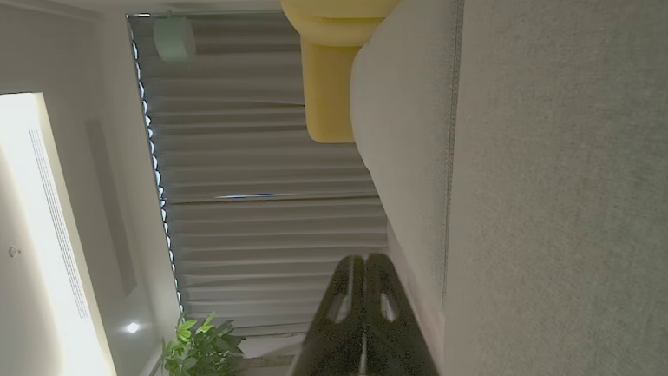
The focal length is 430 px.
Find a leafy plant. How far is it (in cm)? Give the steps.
Position in the image: (199, 365)
Edge pixels: (162, 369), (240, 366)
Size in the image = √((240 - 162)² + (369 - 366)²) = 78 px
True size ≈ 61.3 cm
Depth = focal length × true size / size in the image = 430 × 61.3 / 78 = 337.9 cm
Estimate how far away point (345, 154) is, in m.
3.821
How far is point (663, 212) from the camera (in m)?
0.147
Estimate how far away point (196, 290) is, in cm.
419.2
